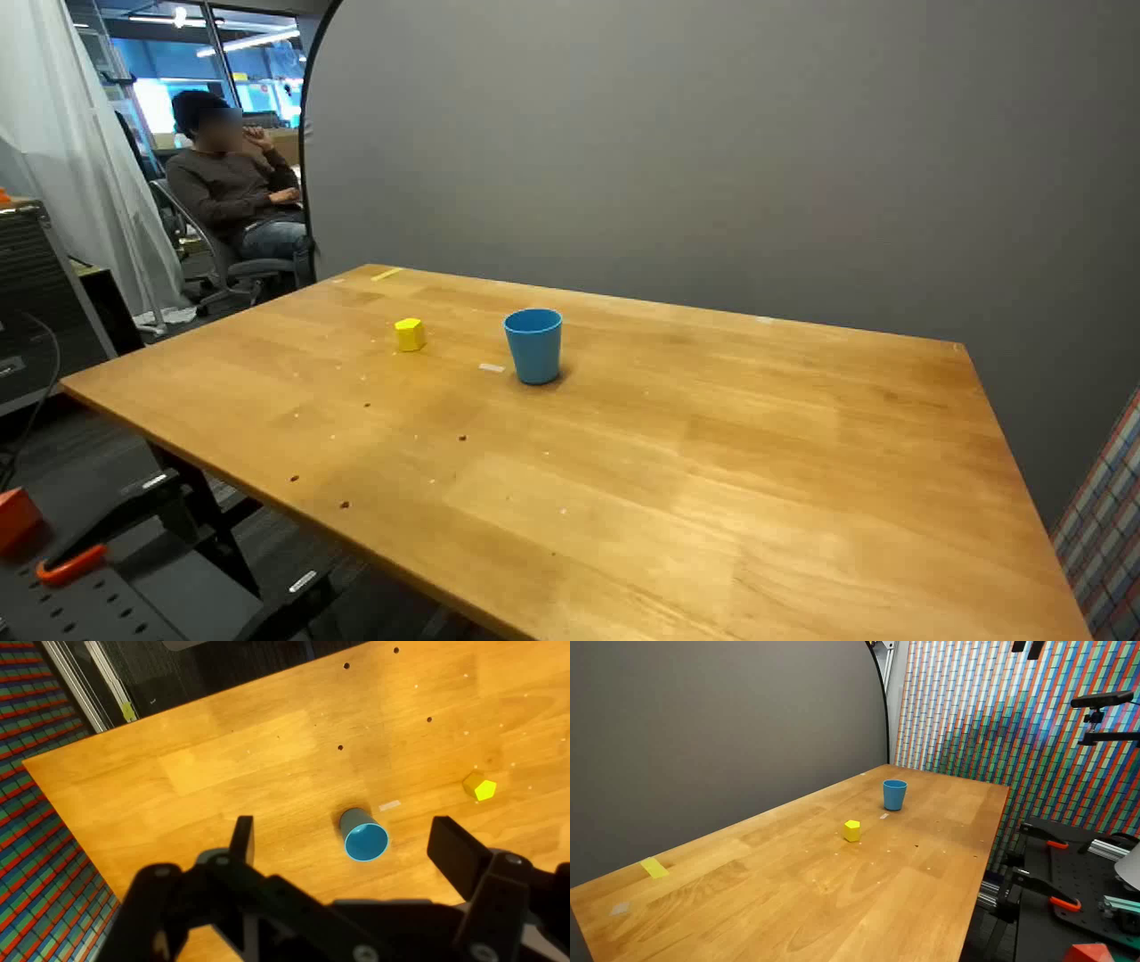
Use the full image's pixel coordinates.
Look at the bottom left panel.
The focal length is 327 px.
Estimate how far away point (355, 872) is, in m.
0.707
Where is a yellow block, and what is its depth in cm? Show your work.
Location: (484, 789)
Edge pixels: (472, 797), (485, 777)
Apparent span = sqrt((485 - 472)^2 + (797 - 777)^2) = 24 px
Physical span: about 4.4 cm
Distance from the camera = focal length * physical span / apparent span = 327 * 4.4 / 24 = 60.0 cm
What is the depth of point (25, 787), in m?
0.793
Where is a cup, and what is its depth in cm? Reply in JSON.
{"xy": [366, 842], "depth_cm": 64.2}
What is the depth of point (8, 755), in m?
0.776
